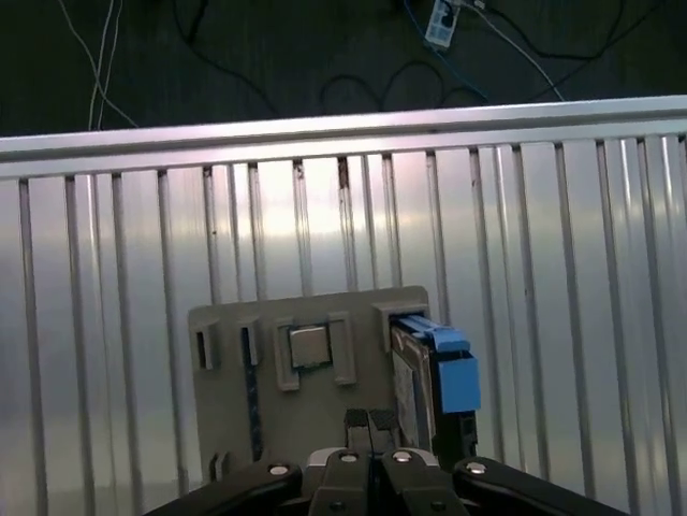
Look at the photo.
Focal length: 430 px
If I'm looking through this camera, how far away is the CPU chip at x=312, y=346?
(A) 356 mm
(B) 538 mm
A
Give me the depth of the grey fixture at x=306, y=424.
(A) 664 mm
(B) 108 mm
(C) 197 mm
(D) 362 mm
D
How far from the CPU chip at x=312, y=346 is the grey fixture at x=306, y=424?
(A) 137 mm
(B) 68 mm
(C) 277 mm
(D) 560 mm
B
Tell me the distance between the point at x=35, y=472 and the point at x=293, y=208.
(A) 191 mm
(B) 116 mm
(C) 316 mm
(D) 523 mm
C
